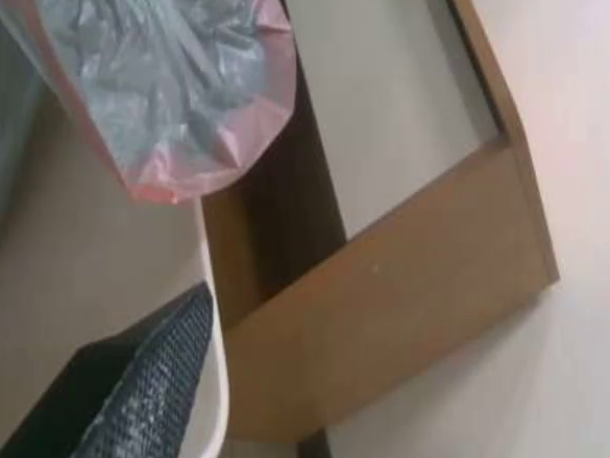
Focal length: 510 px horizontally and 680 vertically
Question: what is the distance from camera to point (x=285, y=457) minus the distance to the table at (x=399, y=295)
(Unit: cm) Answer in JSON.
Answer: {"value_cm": 22}

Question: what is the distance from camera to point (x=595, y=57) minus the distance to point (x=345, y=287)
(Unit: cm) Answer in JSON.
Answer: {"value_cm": 20}

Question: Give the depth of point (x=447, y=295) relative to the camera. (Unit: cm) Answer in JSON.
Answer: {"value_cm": 56}

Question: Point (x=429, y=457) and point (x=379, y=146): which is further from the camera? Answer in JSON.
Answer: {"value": "point (x=429, y=457)"}

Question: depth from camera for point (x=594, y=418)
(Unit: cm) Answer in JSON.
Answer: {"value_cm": 57}

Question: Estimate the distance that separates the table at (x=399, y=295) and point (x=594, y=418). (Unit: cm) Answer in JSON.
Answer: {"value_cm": 29}

